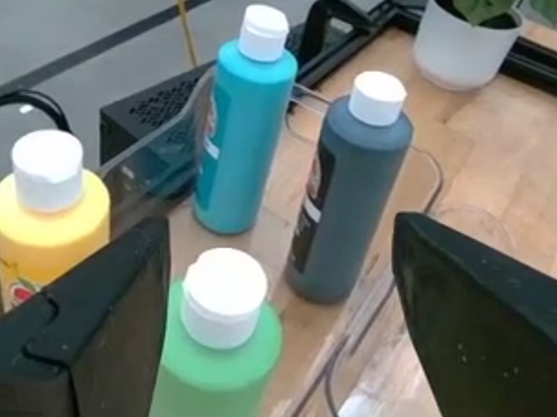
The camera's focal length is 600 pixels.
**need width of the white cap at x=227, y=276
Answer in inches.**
1.0 inches.

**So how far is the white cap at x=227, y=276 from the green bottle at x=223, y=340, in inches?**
0.9 inches.

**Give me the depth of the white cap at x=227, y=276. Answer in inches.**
7.9 inches.

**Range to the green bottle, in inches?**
7.9 inches.

